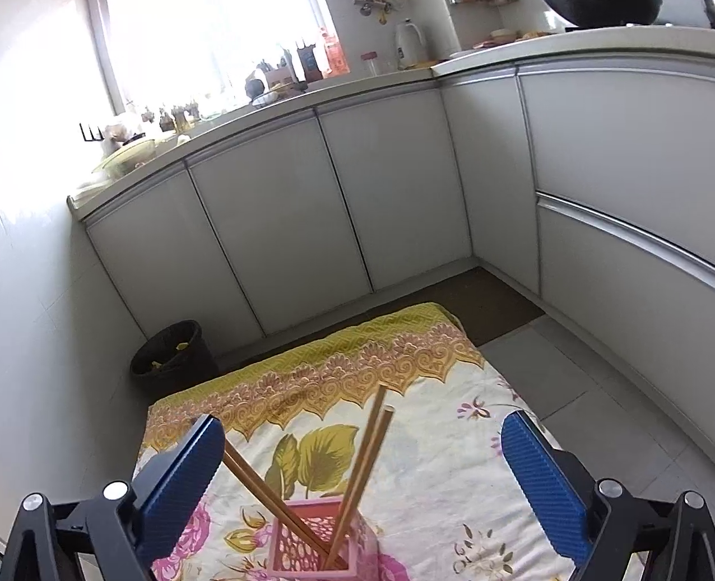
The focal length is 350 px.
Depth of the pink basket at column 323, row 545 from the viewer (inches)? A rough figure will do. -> Looks like 10 inches.
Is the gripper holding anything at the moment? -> No, its jaws are open and there is nothing gripped between them.
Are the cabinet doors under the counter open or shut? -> They are shut
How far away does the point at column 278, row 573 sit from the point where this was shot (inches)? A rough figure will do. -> Estimated at 8 inches.
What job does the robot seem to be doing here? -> Possibly handling chopsticks in a holder
